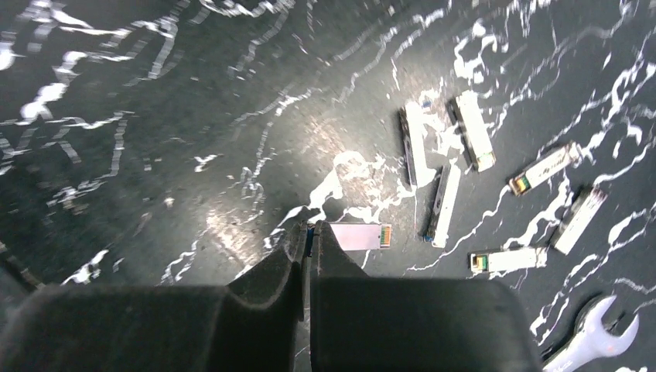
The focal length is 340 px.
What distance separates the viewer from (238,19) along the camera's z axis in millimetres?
219

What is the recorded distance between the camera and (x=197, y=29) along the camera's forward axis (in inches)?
8.53

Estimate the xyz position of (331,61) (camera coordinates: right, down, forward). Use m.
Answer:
(0.002, -0.087, 0.229)

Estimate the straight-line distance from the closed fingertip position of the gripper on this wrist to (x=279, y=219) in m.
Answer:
0.09

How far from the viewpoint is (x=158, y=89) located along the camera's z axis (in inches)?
8.50

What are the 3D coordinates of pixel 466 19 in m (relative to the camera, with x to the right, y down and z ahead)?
(0.099, -0.122, 0.239)

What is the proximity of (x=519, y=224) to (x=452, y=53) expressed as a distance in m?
0.14

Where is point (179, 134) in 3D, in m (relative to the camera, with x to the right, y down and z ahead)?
(-0.098, -0.036, 0.219)

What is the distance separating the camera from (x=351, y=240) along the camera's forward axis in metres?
0.17

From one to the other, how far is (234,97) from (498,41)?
19.4 centimetres

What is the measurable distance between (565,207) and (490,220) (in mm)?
65

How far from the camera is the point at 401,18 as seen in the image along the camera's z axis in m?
0.23

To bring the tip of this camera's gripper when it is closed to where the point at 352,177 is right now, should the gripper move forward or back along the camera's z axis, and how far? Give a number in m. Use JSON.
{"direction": "forward", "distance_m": 0.087}

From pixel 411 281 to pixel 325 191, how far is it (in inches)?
7.88

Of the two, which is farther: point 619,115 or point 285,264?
point 619,115

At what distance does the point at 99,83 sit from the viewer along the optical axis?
0.21m

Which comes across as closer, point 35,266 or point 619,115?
point 35,266

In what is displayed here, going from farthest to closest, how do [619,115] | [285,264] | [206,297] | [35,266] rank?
[619,115]
[35,266]
[285,264]
[206,297]

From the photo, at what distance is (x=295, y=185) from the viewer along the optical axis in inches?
9.10

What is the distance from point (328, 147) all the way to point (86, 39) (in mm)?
167

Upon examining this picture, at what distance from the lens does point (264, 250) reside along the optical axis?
0.23m

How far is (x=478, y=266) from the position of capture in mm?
247

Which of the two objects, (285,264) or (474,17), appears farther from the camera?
(474,17)

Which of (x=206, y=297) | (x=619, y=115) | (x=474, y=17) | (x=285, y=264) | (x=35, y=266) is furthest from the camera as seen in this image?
(x=619, y=115)

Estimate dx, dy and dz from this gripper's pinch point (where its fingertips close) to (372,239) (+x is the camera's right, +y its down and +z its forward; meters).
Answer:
(0.030, 0.008, 0.023)

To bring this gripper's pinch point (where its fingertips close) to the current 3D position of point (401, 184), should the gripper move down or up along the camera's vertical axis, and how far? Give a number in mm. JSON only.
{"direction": "up", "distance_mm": 21}

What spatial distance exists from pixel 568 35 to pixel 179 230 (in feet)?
1.04
